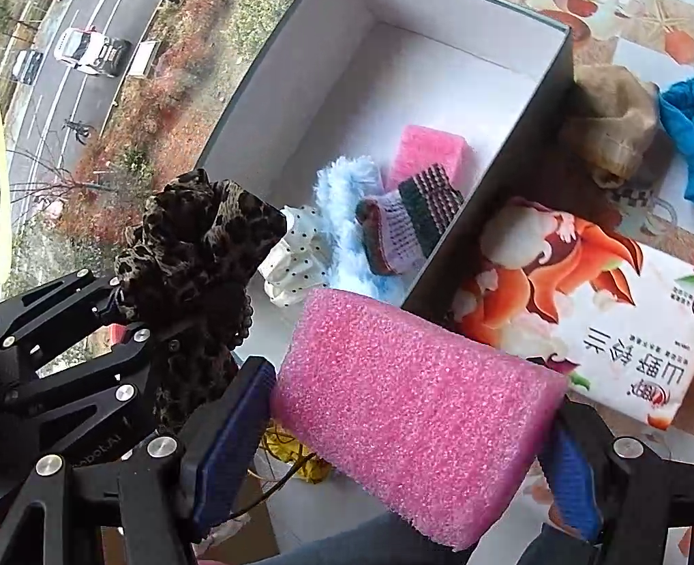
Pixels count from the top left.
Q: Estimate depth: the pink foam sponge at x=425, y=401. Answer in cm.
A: 8.9 cm
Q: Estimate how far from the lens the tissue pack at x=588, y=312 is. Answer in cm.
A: 19.6 cm
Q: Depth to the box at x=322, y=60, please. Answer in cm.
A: 32.7 cm
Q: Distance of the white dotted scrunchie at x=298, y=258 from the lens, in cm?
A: 31.1 cm
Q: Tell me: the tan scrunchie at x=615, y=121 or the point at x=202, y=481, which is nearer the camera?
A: the point at x=202, y=481
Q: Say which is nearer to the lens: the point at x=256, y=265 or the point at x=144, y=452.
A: the point at x=144, y=452
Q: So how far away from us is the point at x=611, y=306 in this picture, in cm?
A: 18.9 cm
